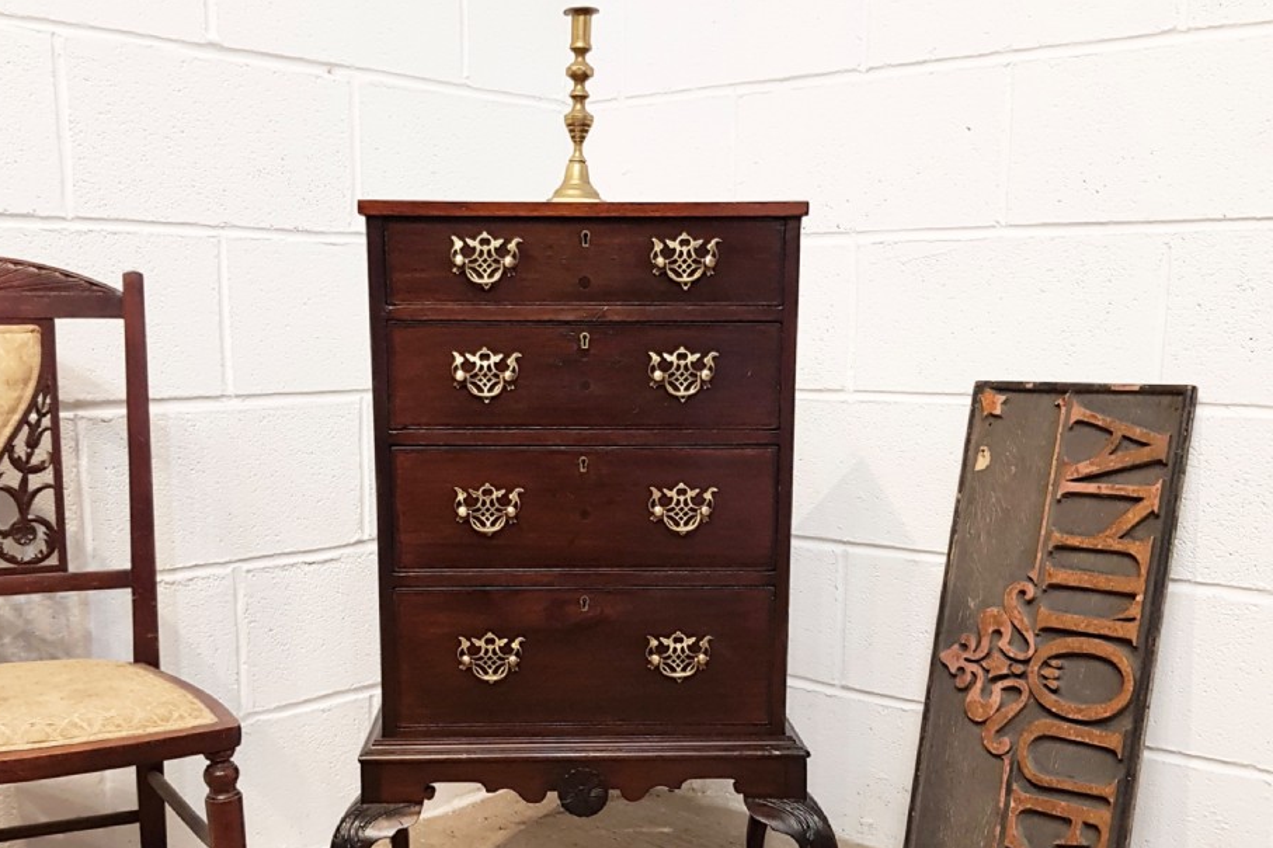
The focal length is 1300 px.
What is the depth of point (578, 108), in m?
1.88
